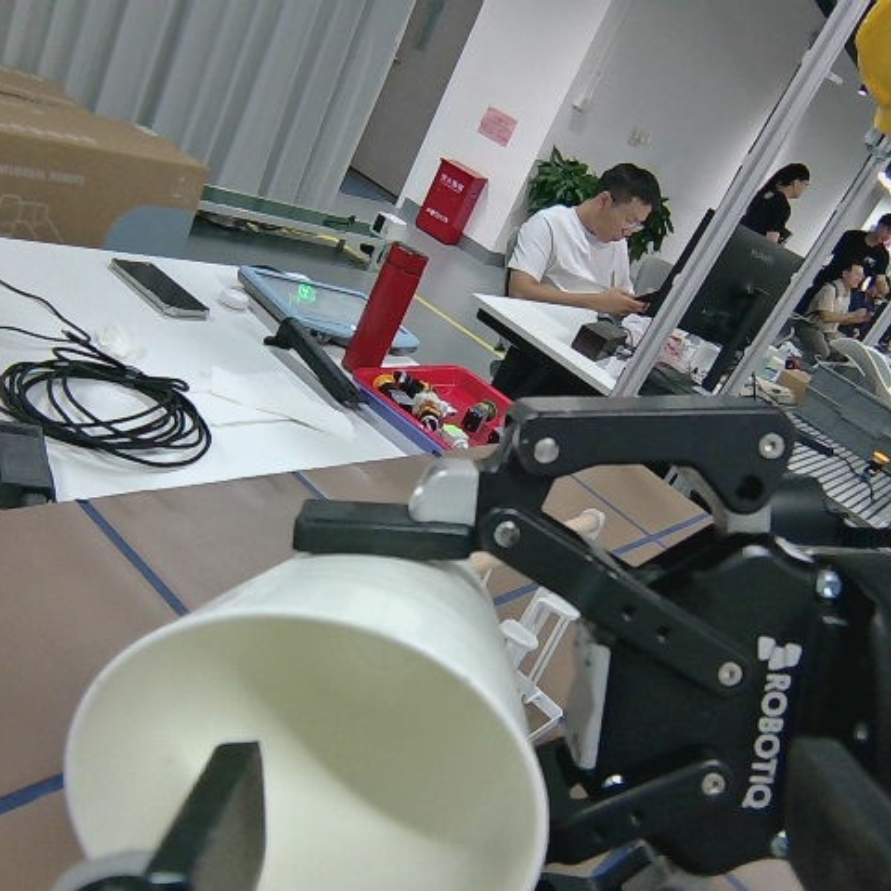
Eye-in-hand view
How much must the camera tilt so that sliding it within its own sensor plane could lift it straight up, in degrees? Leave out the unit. 23
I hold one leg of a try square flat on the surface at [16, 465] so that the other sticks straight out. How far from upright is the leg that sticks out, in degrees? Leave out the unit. 0
